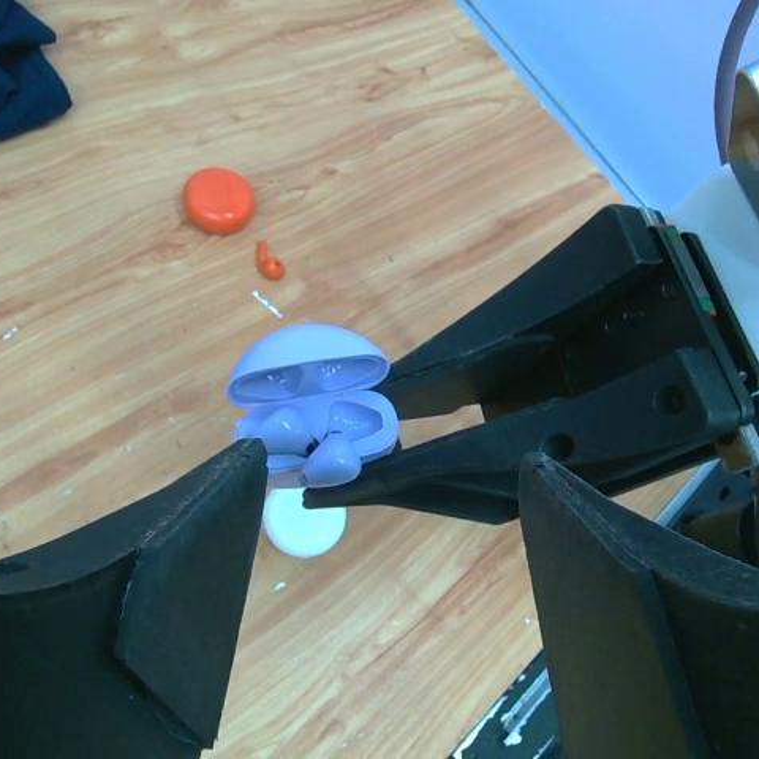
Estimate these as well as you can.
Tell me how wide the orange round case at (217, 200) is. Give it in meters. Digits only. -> 0.049
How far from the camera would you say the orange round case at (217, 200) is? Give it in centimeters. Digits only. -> 42.3
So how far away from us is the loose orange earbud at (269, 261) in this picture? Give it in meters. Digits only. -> 0.430
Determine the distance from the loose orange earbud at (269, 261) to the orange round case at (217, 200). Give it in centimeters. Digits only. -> 5.4
